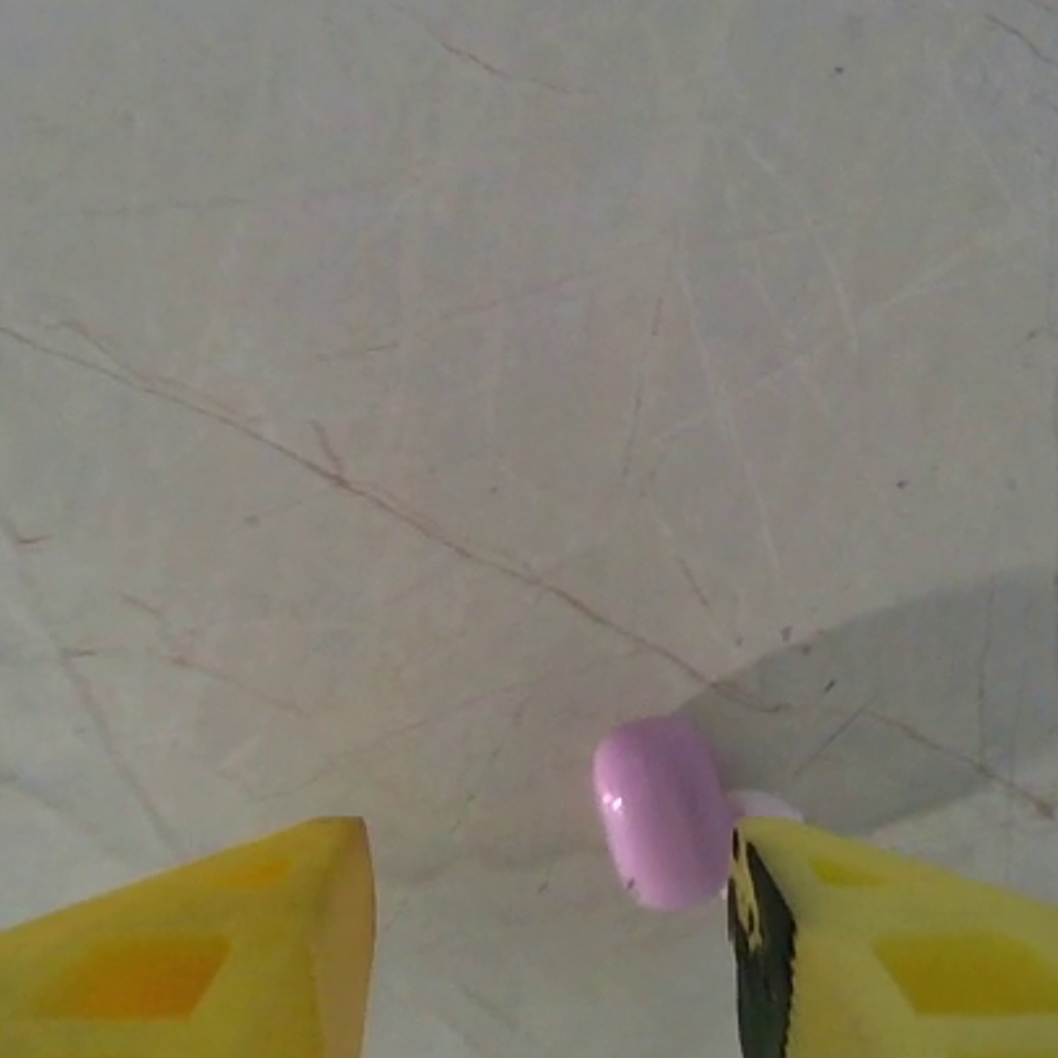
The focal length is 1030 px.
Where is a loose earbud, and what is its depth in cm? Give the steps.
Pixel: (661, 812)
Endpoints: (615, 867), (716, 766)
Apparent size = sqrt((716 - 615)**2 + (867 - 766)**2) = 143 px
Physical size ~ 1.6 cm
Depth = focal length * physical size / apparent size = 1030 * 1.6 / 143 = 11.5 cm
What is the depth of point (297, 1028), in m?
0.068
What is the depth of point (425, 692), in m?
0.125
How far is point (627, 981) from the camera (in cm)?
12.5
